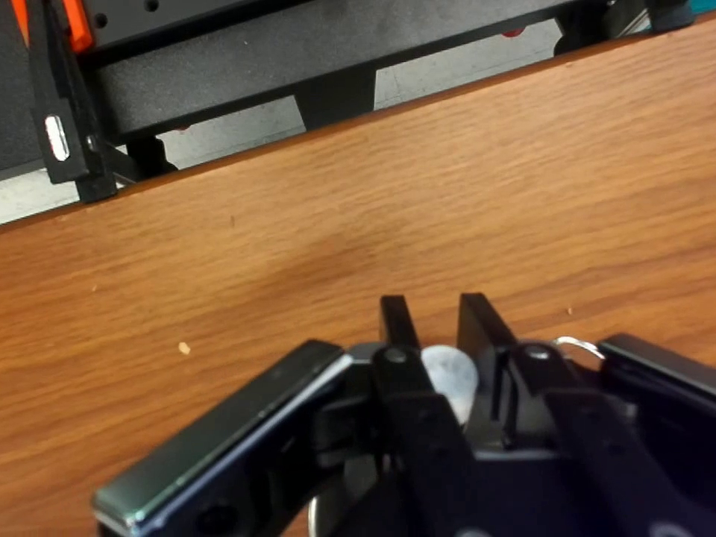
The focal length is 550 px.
Find the distance between the point at (240,220) and the camera. (in mm) Tell me briefly. 229 millimetres.
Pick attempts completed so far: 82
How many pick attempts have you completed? 82 pick attempts
hey which is further back, the point seen at (453,377) or the point at (136,430)
Tell me briefly. I think the point at (136,430).
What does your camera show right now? My black gripper is above a brown wood-grain surface, with a whitish round-topped object at its fingers and black equipment beyond the edge of the surface.
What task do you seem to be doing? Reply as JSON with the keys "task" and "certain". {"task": "possibly gripping or handling a whitish round-topped object", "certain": false}
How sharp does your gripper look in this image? Somewhat blurry, especially close to the camera
